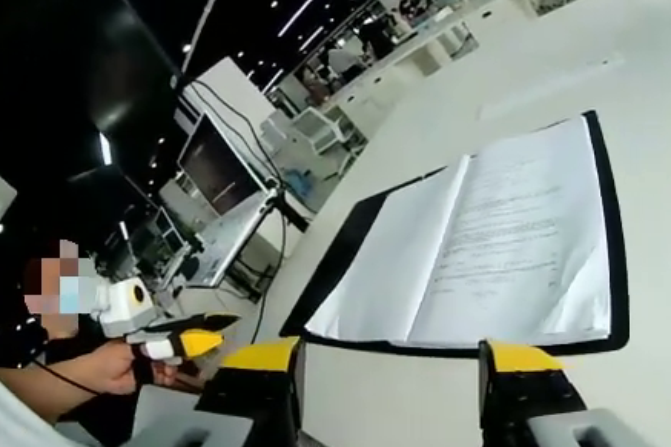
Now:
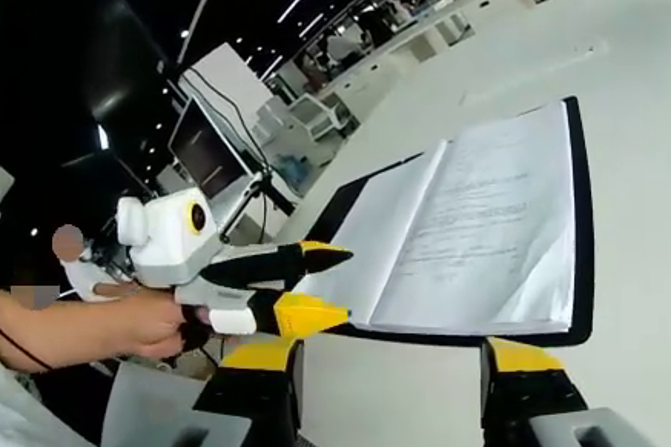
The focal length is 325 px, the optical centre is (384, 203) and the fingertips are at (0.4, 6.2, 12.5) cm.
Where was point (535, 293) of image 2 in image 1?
[576, 304]
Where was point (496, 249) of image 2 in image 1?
[534, 263]
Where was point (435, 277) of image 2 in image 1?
[474, 293]
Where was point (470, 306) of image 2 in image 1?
[513, 320]
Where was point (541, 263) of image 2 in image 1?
[579, 275]
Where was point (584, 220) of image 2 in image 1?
[614, 232]
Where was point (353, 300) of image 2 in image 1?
[388, 317]
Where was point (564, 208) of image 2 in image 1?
[595, 221]
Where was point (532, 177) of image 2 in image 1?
[562, 191]
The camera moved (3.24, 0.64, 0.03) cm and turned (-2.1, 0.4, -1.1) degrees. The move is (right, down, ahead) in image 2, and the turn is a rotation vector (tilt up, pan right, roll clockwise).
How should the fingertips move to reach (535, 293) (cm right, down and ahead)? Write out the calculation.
Match in image 1: (576, 304)
Lens distortion: too large to triangulate
Depth ≈ 19.9 cm
Right of the camera ≈ 10.3 cm
Down from the camera ≈ 6.2 cm
From the fingertips = (right, down, depth) − fingertips = (10.3, 6.2, 19.9) − (0.4, 6.2, 12.5) = (9.9, 0.0, 7.4) cm
Between the fingers? no
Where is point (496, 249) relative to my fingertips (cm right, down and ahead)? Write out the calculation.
Match in image 1: (534, 263)
Lens distortion: too large to triangulate
Depth ≈ 25.6 cm
Right of the camera ≈ 9.3 cm
Down from the camera ≈ 3.8 cm
From the fingertips = (right, down, depth) − fingertips = (9.3, 3.8, 25.6) − (0.4, 6.2, 12.5) = (8.9, -2.4, 13.1) cm
Between the fingers? no
